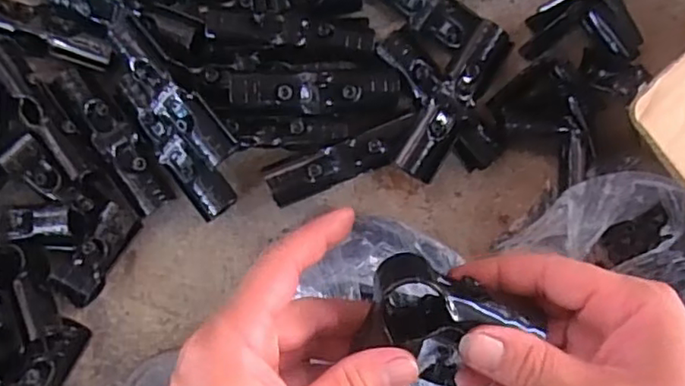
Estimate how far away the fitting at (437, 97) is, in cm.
48.8
